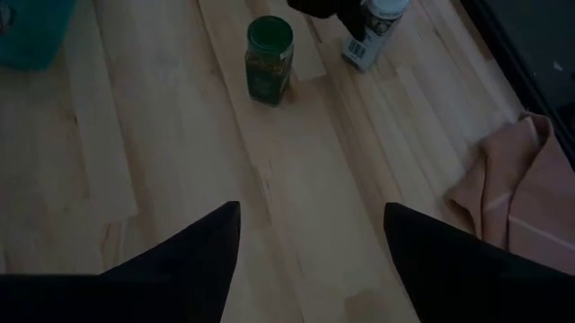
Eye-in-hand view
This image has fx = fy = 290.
aligned with the green-lidded jar seen at (x=270, y=32) within 4.4 cm?
Answer: no
After going 60 cm forward, am I still short of the white-lidded jar seen at (x=384, y=14)?
Answer: no
Please tell me if, in the camera image, the end effector must shift up or down to be aimed at the white-lidded jar seen at (x=384, y=14).
Answer: up
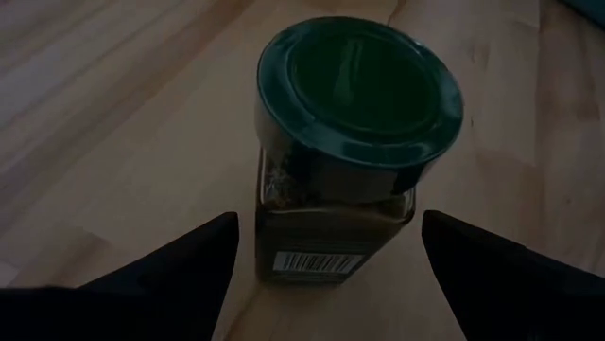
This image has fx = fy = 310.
Please tell me if, in the camera image, the end effector must shift up or down to be aimed at the green-lidded spice jar.
Answer: up
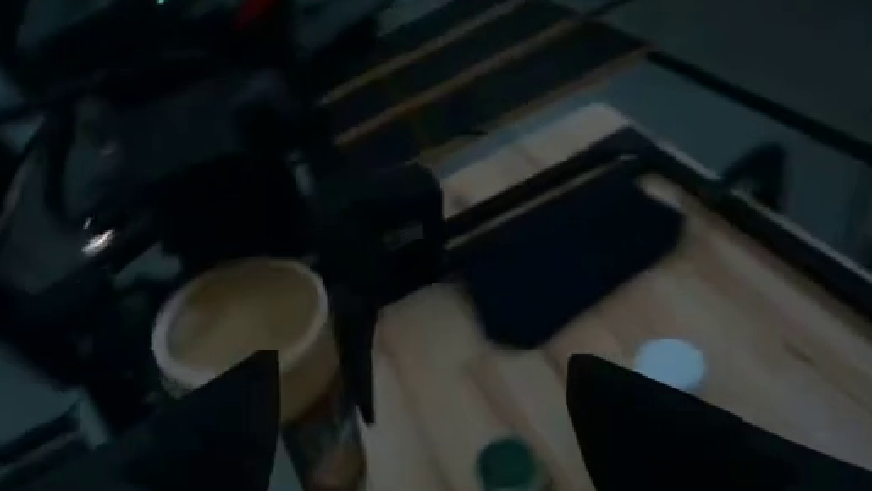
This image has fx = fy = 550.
Please tell me if, in the camera image, the end effector must shift up or down to be aimed at the green-lidded spice jar seen at (x=515, y=479).
Answer: down
